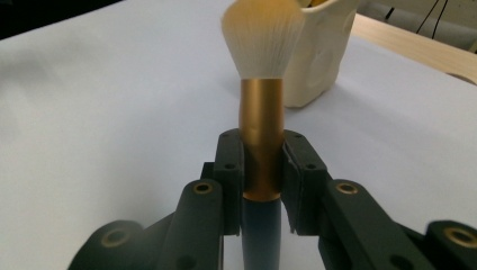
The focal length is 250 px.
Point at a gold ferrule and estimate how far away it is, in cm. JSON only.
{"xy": [260, 118], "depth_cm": 8.0}
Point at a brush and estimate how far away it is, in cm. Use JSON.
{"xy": [262, 23], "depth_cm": 8.0}
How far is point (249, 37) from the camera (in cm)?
8.1
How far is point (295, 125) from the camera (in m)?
0.25
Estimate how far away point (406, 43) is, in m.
0.36
